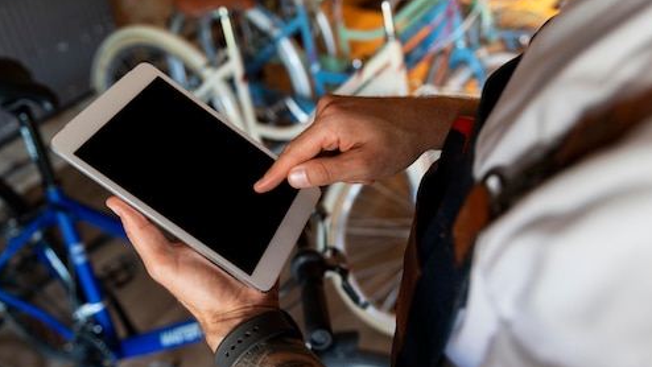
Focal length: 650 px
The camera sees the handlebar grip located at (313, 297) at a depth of 68.6cm.
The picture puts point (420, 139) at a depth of 57.7cm.
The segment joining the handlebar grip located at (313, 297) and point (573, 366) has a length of 38.8cm.
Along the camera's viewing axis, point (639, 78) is 32.4cm out.
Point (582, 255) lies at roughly 31.8cm from the camera.
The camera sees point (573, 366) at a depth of 32.4cm.
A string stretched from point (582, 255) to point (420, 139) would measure 27.2cm.
